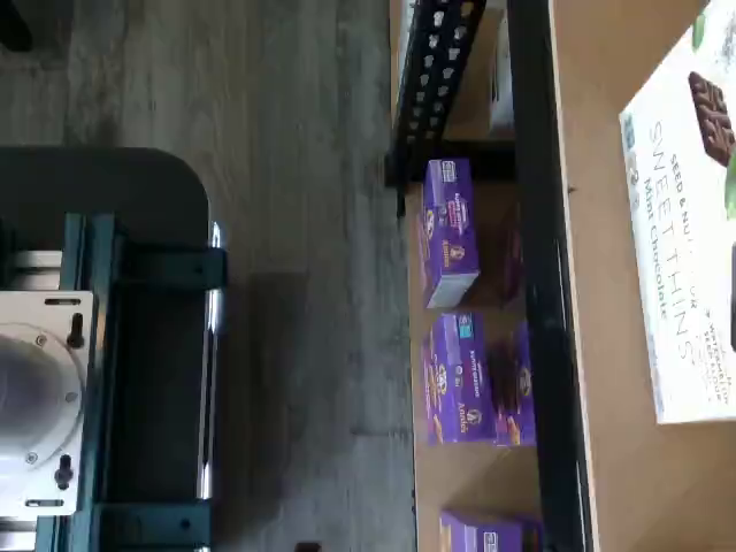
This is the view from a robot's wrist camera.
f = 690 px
camera-to-spot at pixel (285, 204) distance - 106.4 centimeters
camera range to the spot at pixel (27, 55) - 110.9 centimeters
the spot at pixel (196, 73) camera depth - 111.0 centimeters
depth at the spot at pixel (191, 73) - 110.9 centimeters
